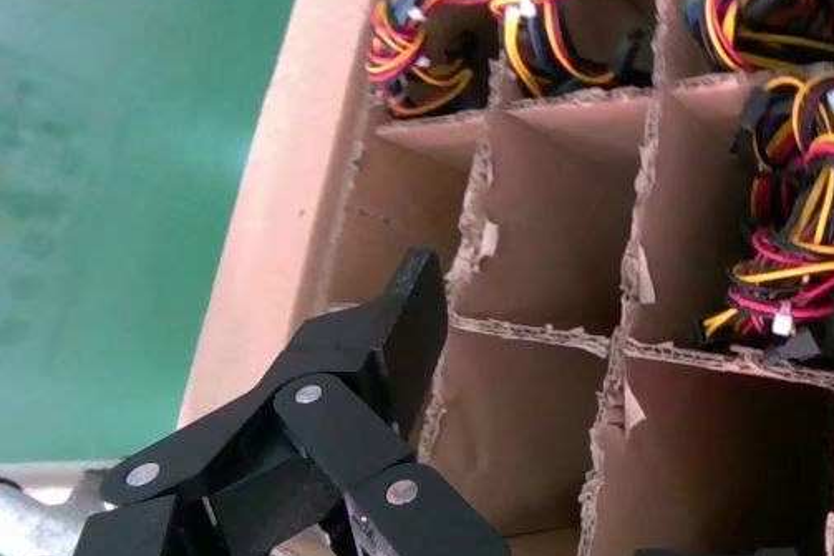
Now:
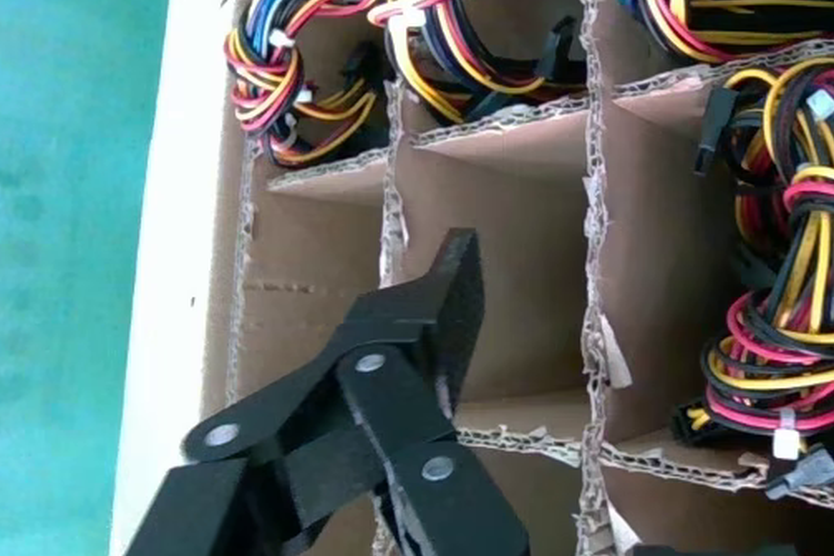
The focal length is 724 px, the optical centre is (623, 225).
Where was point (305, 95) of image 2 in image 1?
[424, 61]
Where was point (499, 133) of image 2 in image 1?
[577, 108]
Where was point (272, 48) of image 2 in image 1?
[409, 20]
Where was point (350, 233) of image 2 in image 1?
[426, 182]
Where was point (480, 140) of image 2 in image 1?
[560, 111]
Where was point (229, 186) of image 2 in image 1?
[345, 127]
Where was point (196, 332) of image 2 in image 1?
[298, 239]
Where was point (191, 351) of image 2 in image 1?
[291, 254]
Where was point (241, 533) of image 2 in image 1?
on the gripper
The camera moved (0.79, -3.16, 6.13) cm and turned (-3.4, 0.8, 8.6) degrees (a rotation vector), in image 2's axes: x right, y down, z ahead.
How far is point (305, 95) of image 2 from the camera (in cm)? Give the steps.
In image 1: (424, 61)
Lens distortion: small
Corrected for the turn = (424, 61) rotated by (3.4, -0.8, -8.6) degrees = (384, 48)
Disparity in x = 384 − 305 = 79 px
Pixels from centre = 384 − 623 = -239 px
Depth = (focal length × move right − pixels from centre × move ahead) ÷ disparity = (724 × 0.79 − (-239) × 6.13) ÷ 79 = (571.96 − (-1465.07)) ÷ 79 = 2037.03 ÷ 79 = 25.8 cm
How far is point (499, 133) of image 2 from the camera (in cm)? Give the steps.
In image 1: (577, 108)
Lens distortion: small
Corrected for the turn = (577, 108) rotated by (3.4, -0.8, -8.6) degrees = (546, 73)
Disparity in y = 73 − 133 = -60 px
Pixels from centre = 73 − 225 = -152 px
Depth = (focal length × move down − pixels from centre × move ahead) ÷ disparity = (724 × (-3.16) − (-152) × 6.13) ÷ (-60) = (-2287.84 − (-931.76)) ÷ (-60) = -1356.08 ÷ (-60) = 22.6 cm
